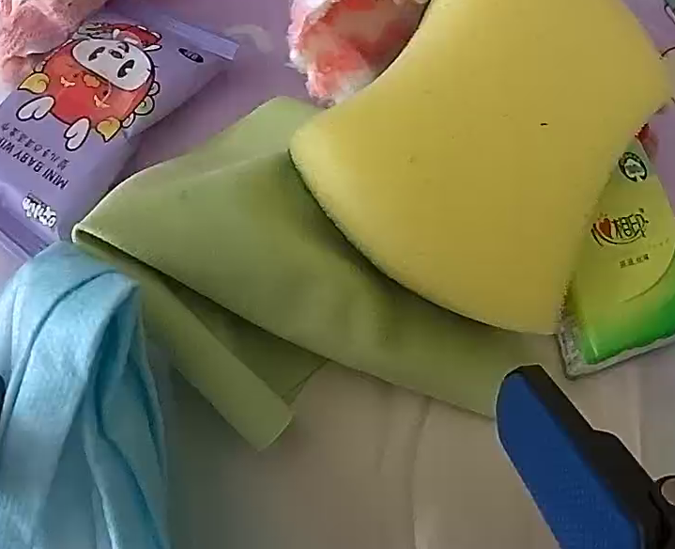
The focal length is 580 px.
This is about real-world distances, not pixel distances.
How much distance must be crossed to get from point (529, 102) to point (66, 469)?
126mm

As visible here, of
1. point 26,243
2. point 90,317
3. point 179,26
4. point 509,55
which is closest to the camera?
point 90,317

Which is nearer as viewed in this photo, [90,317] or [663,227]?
[90,317]

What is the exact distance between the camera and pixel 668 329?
0.15m

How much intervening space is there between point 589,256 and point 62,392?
136mm

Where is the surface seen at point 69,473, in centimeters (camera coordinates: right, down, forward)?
(-4.6, 3.7, 9.1)

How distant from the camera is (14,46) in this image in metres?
0.18

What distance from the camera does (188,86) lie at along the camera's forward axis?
17.5 cm

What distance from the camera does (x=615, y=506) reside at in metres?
0.07

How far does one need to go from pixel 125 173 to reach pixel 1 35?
7.8 cm

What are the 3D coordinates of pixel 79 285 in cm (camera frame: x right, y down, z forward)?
(-4.5, 0.3, 9.5)

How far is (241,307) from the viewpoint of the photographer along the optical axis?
13.1 centimetres

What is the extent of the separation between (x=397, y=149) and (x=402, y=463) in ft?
0.26

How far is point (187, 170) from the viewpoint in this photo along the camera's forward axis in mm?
163

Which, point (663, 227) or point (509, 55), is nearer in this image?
point (509, 55)

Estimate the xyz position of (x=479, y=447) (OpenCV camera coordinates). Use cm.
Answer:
(3.9, 4.6, 14.7)

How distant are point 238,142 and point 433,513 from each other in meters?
0.12

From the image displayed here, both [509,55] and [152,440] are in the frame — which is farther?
[509,55]

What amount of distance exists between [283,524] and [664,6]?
306mm

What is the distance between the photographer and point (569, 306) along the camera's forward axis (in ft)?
0.50

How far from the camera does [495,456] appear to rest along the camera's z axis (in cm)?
14.7

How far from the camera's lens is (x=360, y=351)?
13.9cm

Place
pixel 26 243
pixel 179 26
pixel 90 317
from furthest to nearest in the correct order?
pixel 179 26 → pixel 26 243 → pixel 90 317
